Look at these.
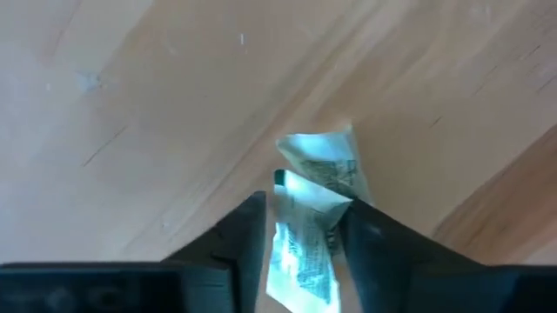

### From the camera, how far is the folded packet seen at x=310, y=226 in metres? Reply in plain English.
It's 0.095m away.

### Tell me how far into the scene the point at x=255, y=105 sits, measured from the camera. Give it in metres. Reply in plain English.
0.100m or so.

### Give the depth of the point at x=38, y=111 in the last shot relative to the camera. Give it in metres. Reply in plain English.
Looks like 0.097m.

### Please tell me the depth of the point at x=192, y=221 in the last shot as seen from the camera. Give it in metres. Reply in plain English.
About 0.112m.

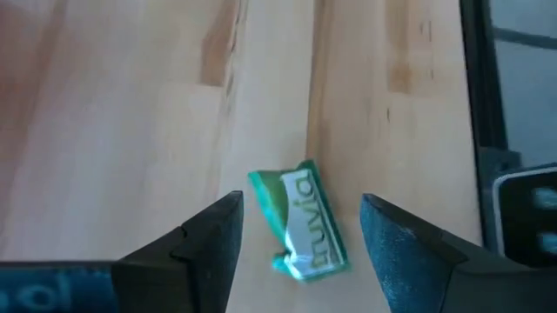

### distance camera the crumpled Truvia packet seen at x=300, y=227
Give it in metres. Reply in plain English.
About 0.120m.

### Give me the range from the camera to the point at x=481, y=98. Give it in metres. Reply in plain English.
Roughly 0.161m from the viewpoint.

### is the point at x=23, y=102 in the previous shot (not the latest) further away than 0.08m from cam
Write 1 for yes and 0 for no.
1

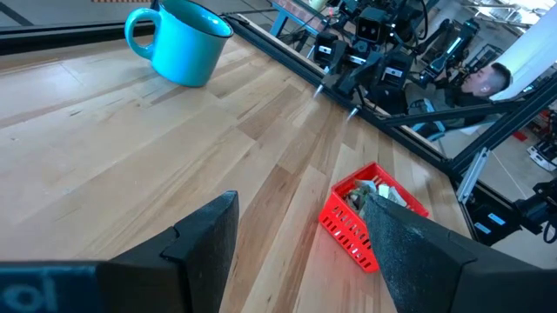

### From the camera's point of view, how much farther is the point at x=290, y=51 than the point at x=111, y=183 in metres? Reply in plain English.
By about 0.530m.

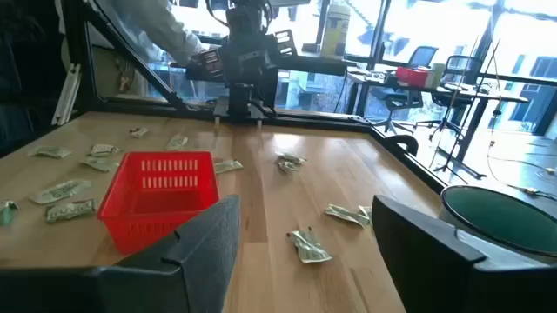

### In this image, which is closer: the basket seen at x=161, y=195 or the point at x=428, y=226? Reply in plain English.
Going with the point at x=428, y=226.

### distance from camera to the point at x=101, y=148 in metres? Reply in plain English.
It's 0.489m away.

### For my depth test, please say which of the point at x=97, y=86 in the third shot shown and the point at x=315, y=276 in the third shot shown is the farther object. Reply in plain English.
The point at x=97, y=86 in the third shot shown sits farther back.

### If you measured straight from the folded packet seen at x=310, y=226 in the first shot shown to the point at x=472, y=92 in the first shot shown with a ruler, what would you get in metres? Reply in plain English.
0.078m or so.

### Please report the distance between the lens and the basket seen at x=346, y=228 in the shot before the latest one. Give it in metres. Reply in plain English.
Somewhere near 0.340m.

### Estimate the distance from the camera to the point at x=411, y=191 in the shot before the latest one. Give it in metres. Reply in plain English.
Approximately 0.562m.

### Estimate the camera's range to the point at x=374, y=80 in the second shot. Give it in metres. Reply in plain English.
0.154m.

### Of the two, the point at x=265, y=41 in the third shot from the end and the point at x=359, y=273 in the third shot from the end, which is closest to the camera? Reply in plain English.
The point at x=359, y=273 in the third shot from the end, I think.

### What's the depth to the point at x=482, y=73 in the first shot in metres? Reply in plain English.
It's 0.101m away.

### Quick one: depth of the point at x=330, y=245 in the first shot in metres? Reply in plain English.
0.099m, roughly.

